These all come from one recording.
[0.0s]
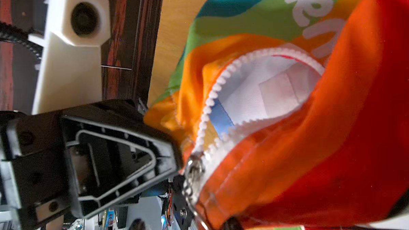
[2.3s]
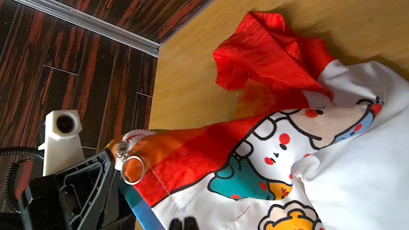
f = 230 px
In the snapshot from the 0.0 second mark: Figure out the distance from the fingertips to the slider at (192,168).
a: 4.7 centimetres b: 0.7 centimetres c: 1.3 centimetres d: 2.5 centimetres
d: 2.5 centimetres
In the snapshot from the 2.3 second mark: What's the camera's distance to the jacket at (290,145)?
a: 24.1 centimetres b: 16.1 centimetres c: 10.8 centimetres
a: 24.1 centimetres
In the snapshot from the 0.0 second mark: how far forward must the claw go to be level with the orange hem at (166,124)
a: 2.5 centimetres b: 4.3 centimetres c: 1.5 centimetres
b: 4.3 centimetres
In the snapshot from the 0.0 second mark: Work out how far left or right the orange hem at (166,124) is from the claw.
Left: 0.6 centimetres.
